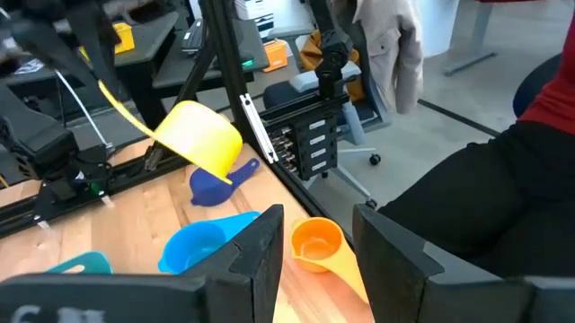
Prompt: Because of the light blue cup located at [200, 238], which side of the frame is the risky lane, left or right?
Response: left

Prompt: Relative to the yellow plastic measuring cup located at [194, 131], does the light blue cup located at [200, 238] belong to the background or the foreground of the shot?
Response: the background

